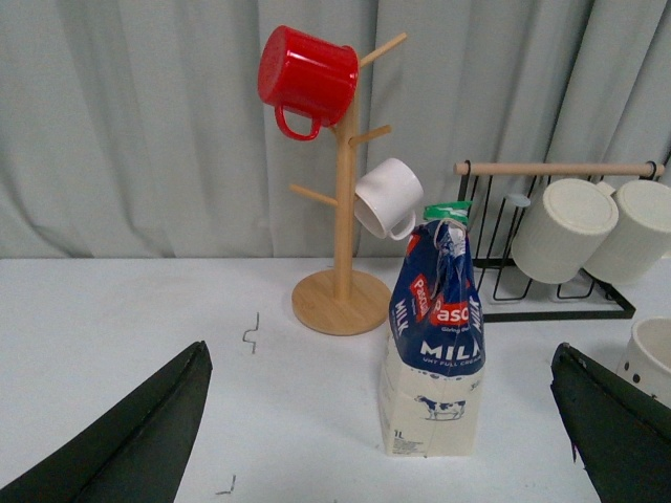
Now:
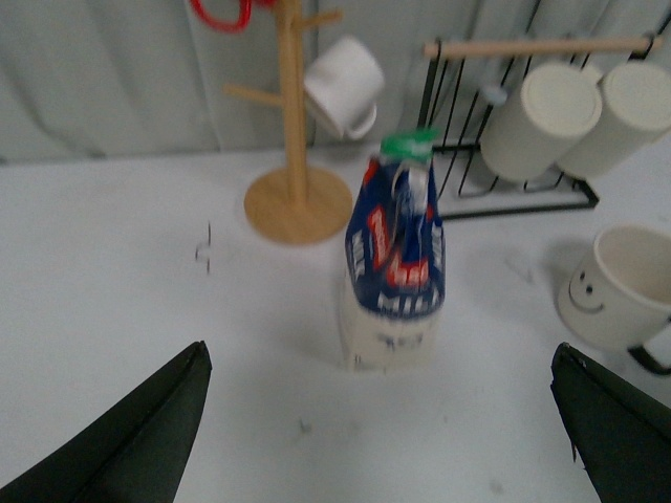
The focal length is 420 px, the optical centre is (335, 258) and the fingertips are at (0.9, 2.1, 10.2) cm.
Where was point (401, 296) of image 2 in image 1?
[443, 343]
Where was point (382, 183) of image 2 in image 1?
[423, 248]
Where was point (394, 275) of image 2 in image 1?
[437, 314]
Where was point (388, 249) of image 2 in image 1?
[430, 302]
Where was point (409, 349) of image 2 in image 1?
[451, 420]
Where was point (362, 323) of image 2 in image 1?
[404, 382]
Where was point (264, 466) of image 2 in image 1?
out of view
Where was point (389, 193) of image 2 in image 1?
[431, 246]
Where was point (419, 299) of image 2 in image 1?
[461, 347]
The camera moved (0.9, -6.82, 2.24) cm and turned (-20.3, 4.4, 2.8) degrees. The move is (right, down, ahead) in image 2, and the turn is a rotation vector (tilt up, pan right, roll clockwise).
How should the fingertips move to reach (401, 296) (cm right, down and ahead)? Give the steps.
Same point in image 1: (443, 343)
Lens distortion: small
Corrected for the turn = (443, 343) rotated by (20.3, -4.4, -2.8) degrees = (409, 188)
Shift in y = 188 - 296 = -108 px
Pixels from centre = 188 - 258 = -70 px
Depth = (focal length * move down - pixels from centre * move ahead) / shift = (420 * (-6.82) - (-70) * 2.24) / (-108) = (-2864.4 - (-156.8)) / (-108) = -2707.6 / (-108) = 25.1 cm
Right of the camera = (x - centre x) * depth / focal length = (401 - 335) * 25.1 / 420 = 3.9 cm
Down from the camera = (y - centre y) * depth / focal length = (296 - 258) * 25.1 / 420 = 2.3 cm
From the fingertips = (right, down, depth) - fingertips = (3.9, 2.3, 25.1) - (0.9, 2.1, 10.2) = (3.0, 0.2, 14.9) cm
Is that point where the fingertips would close? no
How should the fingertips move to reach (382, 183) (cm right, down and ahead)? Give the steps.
Same point in image 1: (423, 248)
Lens distortion: small
Corrected for the turn = (423, 248) rotated by (20.3, -4.4, -2.8) degrees = (390, 88)
Shift in y = 88 - 183 = -95 px
Pixels from centre = 88 - 258 = -170 px
Depth = (focal length * move down - pixels from centre * move ahead) / shift = (420 * (-6.82) - (-170) * 2.24) / (-95) = (-2864.4 - (-380.8)) / (-95) = -2483.6 / (-95) = 26.1 cm
Right of the camera = (x - centre x) * depth / focal length = (382 - 335) * 26.1 / 420 = 2.9 cm
Down from the camera = (y - centre y) * depth / focal length = (183 - 258) * 26.1 / 420 = -4.7 cm
From the fingertips = (right, down, depth) - fingertips = (2.9, -4.7, 26.1) - (0.9, 2.1, 10.2) = (2.0, -6.8, 15.9) cm
Is that point where the fingertips would close? no
